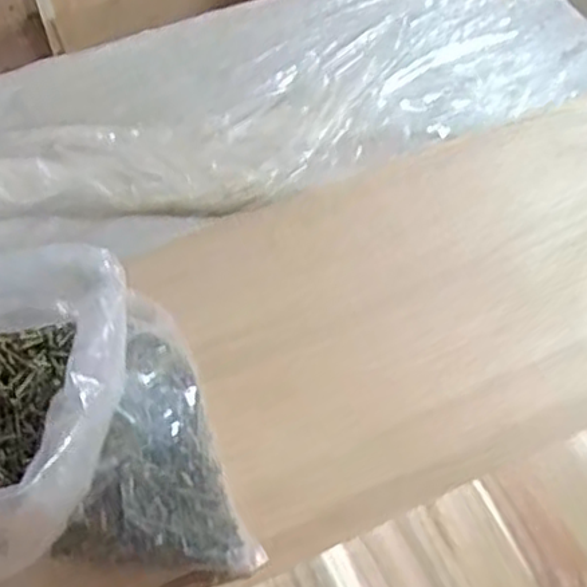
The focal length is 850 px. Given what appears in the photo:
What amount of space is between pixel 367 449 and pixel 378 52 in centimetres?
48.7

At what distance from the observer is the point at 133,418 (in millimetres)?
508

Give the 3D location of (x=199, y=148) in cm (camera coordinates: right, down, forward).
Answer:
(-9.2, -14.2, 83.0)

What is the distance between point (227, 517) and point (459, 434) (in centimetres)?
16.9

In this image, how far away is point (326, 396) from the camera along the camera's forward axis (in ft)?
2.041

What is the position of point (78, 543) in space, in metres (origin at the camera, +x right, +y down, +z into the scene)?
(-0.132, 0.153, 0.523)

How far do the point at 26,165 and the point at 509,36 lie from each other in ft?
1.746

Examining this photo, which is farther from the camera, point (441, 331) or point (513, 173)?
point (513, 173)

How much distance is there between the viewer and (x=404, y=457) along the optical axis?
583 mm

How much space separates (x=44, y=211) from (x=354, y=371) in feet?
1.125

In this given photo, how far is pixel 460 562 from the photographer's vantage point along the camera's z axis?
517 millimetres

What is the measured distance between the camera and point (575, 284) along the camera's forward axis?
2.193 ft

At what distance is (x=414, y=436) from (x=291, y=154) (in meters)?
0.340

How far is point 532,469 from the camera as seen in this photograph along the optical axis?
55.7 cm

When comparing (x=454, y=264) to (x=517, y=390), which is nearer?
(x=517, y=390)

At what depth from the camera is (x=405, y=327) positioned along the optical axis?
655mm

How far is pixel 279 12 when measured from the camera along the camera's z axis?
3.203ft

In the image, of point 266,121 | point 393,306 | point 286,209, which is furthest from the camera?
point 266,121

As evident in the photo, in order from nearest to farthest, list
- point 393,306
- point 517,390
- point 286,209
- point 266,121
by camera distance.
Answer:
point 517,390 → point 393,306 → point 286,209 → point 266,121

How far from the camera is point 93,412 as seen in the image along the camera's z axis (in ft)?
1.550

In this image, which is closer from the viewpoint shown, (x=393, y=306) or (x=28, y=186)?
(x=393, y=306)

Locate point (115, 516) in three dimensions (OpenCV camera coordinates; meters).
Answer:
(-0.105, 0.132, 0.506)

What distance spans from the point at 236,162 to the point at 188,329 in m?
0.236
